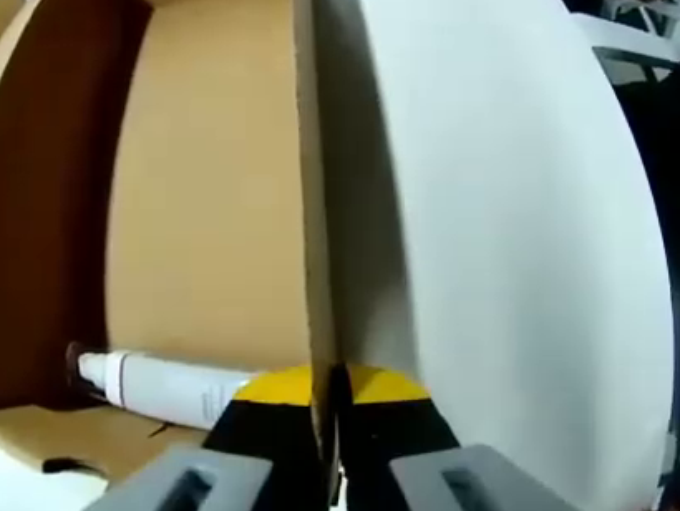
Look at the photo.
point (254, 95) depth estimate: 177 mm
more distant: point (254, 57) or point (528, 438): point (254, 57)
foreground pick, point (415, 470) vs point (587, 123): point (415, 470)
point (428, 83) depth from viewpoint: 174 mm
